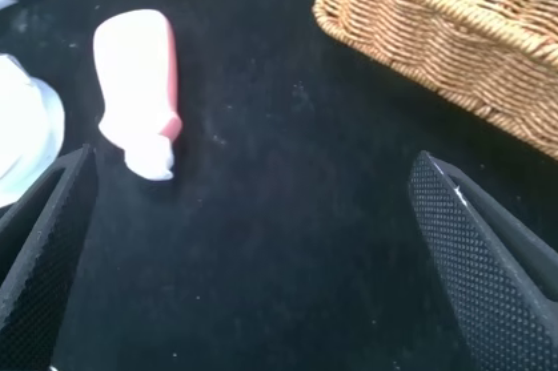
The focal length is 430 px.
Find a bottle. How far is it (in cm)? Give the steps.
Position in the image: (133, 39)
Endpoints: (104, 99), (176, 93)
Apparent size = √((176 − 104)² + (99 − 93)²) = 72 px
Actual size ≈ 4.7 cm
Depth = focal length × actual size ÷ apparent size = 430 × 4.7 ÷ 72 = 28.1 cm
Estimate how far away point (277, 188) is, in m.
0.258
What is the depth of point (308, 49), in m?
0.285
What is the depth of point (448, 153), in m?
0.244
